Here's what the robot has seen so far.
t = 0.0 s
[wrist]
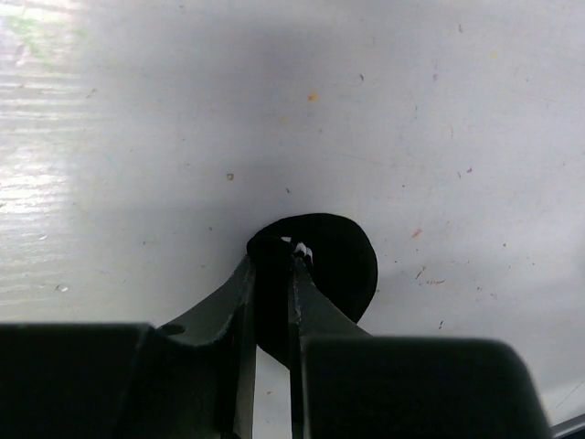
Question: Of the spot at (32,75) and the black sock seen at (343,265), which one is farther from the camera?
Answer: The black sock seen at (343,265).

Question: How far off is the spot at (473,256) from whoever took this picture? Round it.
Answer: About 0.21 m.

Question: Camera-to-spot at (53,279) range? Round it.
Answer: About 0.13 m.

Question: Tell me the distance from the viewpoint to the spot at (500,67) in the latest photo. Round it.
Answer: About 0.16 m.

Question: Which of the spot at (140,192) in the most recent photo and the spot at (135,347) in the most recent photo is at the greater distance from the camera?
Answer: The spot at (140,192) in the most recent photo.

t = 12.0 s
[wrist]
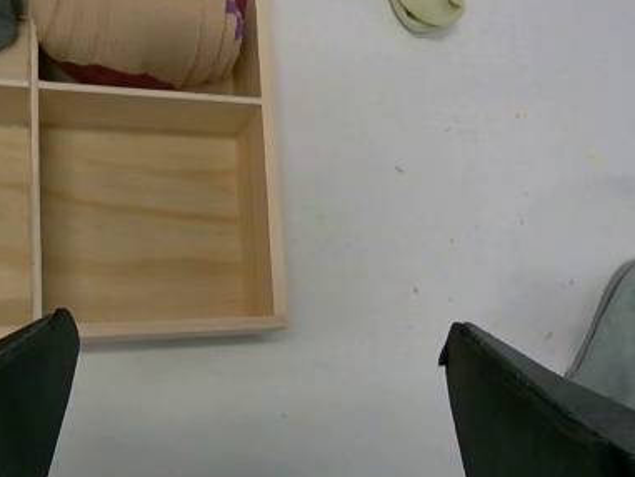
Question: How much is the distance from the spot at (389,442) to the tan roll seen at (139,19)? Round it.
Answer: About 0.26 m.

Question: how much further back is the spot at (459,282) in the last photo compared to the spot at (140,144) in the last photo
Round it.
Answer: About 0.07 m.

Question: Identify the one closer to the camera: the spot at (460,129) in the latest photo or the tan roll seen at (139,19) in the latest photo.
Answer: The tan roll seen at (139,19) in the latest photo.

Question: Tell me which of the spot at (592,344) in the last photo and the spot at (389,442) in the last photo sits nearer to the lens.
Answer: The spot at (389,442) in the last photo.

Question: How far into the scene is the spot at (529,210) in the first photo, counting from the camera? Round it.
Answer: About 0.21 m.

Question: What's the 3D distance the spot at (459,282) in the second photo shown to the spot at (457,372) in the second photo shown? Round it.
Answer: About 0.28 m.

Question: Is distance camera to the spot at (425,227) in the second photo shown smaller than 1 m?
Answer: Yes.

